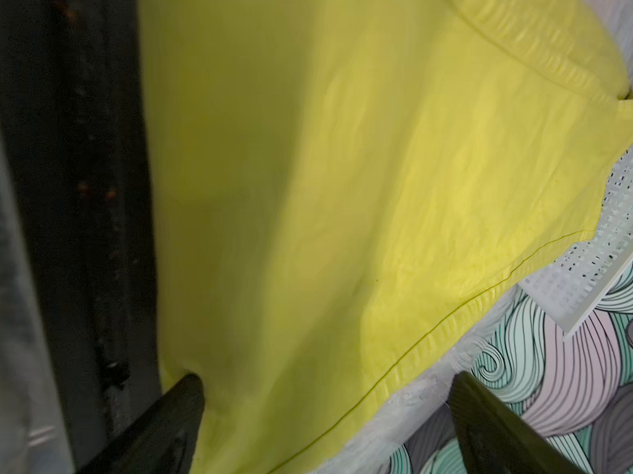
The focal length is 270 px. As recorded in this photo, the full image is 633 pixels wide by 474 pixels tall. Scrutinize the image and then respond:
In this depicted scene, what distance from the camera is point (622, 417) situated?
0.554 metres

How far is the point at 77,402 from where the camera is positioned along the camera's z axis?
0.093 metres

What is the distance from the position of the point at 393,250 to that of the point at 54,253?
0.426 ft

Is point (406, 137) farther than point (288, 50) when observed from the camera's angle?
Yes

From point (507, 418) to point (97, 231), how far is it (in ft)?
0.391

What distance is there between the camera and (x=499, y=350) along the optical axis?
70.9cm

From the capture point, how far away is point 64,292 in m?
0.076

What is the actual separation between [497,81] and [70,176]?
0.166m

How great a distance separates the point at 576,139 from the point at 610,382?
63.7 cm

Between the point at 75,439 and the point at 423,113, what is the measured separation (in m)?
0.171

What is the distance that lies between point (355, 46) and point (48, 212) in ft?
0.294

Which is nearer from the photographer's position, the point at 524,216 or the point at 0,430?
the point at 0,430

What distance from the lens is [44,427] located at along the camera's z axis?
0.298 ft

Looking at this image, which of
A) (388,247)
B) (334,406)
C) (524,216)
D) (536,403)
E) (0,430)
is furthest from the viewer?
(536,403)

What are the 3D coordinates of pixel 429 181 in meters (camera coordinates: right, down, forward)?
(0.055, -0.025, 0.132)

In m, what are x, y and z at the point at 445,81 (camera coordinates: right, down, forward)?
(0.052, -0.058, 0.108)

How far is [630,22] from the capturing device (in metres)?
0.216

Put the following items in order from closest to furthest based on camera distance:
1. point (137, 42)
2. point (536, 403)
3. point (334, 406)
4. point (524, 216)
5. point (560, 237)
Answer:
1. point (137, 42)
2. point (334, 406)
3. point (524, 216)
4. point (560, 237)
5. point (536, 403)

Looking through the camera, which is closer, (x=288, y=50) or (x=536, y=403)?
(x=288, y=50)

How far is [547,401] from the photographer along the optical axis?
0.645m

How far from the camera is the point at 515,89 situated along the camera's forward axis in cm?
13.7

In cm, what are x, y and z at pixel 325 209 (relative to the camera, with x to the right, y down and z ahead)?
(0.4, -0.9, 9.9)

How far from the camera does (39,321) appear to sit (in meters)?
0.075
